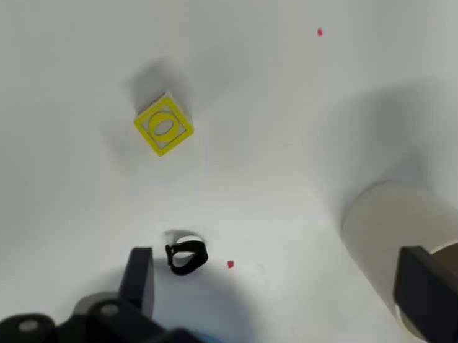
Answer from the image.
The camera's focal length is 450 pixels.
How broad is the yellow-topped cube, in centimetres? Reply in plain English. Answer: I'd say 3 cm.
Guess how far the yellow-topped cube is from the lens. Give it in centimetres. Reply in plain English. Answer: About 30 cm.
